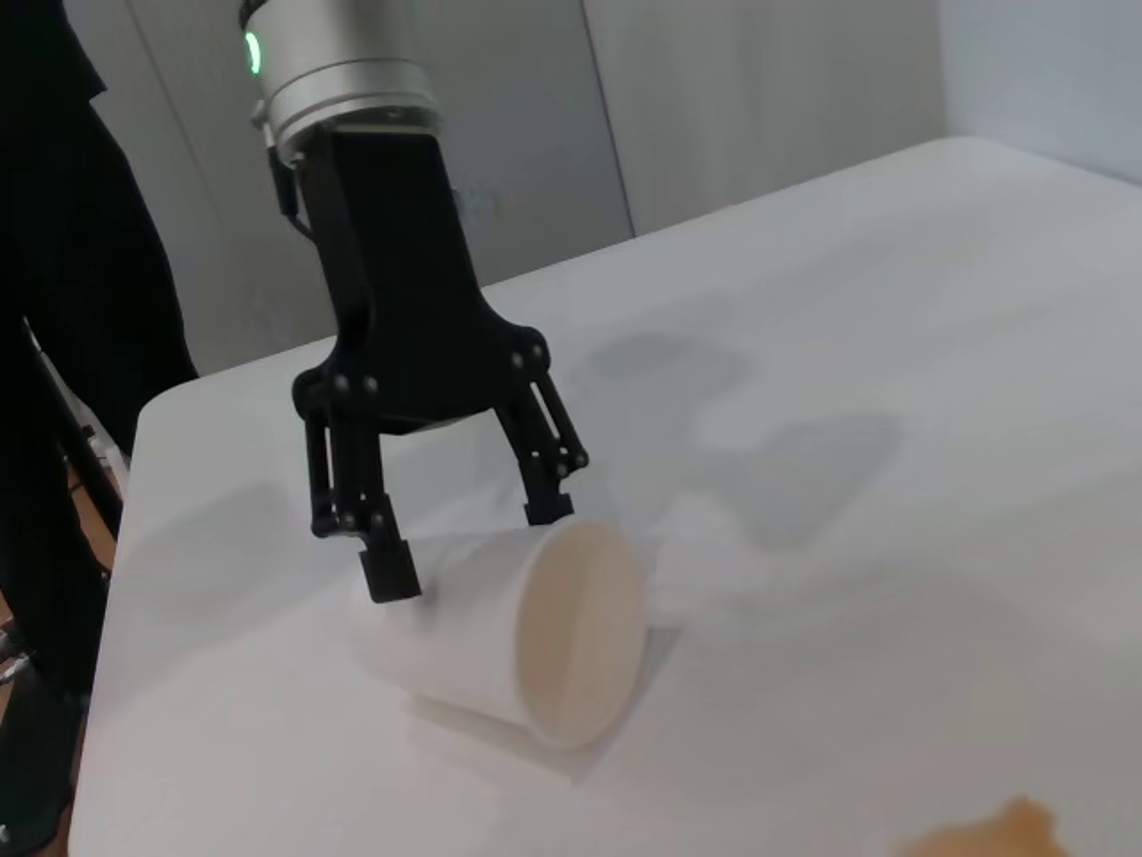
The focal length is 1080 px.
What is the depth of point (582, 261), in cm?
73.9
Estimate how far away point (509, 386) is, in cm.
35.3
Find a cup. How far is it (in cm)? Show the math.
Position in the image: (537, 632)
Edges: (468, 709), (539, 527)
Size in the image = sqrt((539 - 468)^2 + (709 - 527)^2) = 195 px
Actual size: about 6.1 cm
Depth = focal length * actual size / size in the image = 1080 * 6.1 / 195 = 33.8 cm
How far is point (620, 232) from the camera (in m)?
1.949
